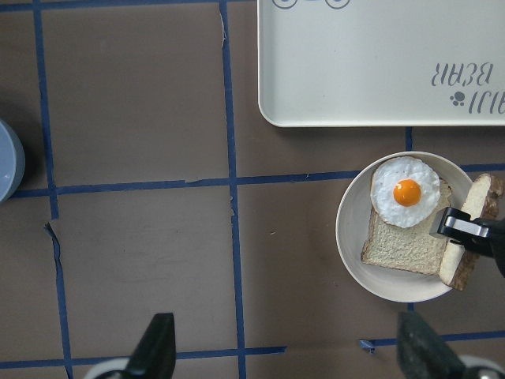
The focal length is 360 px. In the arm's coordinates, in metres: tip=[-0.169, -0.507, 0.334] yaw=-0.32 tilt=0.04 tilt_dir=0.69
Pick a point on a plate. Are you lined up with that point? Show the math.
Plate: pixel (393, 284)
Spot straight below the gripper: (258, 216)
Gap right in the picture ≈ 0.184 m
Gap up in the picture ≈ -0.095 m
Picture right, in the arm's axes = (cos(yaw), sin(yaw)) = (cos(-0.32), sin(-0.32)) = (0.949, -0.315)
Picture up, in the arm's axes = (-sin(yaw), cos(yaw)) = (0.315, 0.949)
Move = gap right × picture right + gap up × picture up = 0.184 × (0.949, -0.315) + (-0.095) × (0.315, 0.949) = (0.145, -0.148) m
New position = tip + move = (-0.169, -0.507) + (0.145, -0.148) = (-0.024, -0.655) m
Distance to move = √(0.145² + (-0.148)²) = 0.207 m
Lined up (within 0.02 m)? 0.207 ≥ 0.02, so no
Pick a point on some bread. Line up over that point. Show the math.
Bread: pixel (481, 204)
Spot straight below the gripper: (258, 216)
Gap right in the picture ≈ 0.233 m
Gap up in the picture ≈ 0.026 m
Picture right, in the arm's axes = (cos(yaw), sin(yaw)) = (cos(-0.32), sin(-0.32)) = (0.949, -0.315)
Picture up, in the arm's axes = (-sin(yaw), cos(yaw)) = (0.315, 0.949)
Move = gap right × picture right + gap up × picture up = 0.233 × (0.949, -0.315) + 0.026 × (0.315, 0.949) = (0.229, -0.049) m
New position = tip + move = (-0.169, -0.507) + (0.229, -0.049) = (0.060, -0.556) m
Distance to move = √(0.229² + (-0.049)²) = 0.234 m
Lined up already (within 0.02 m)? 0.234 ≥ 0.02, so no
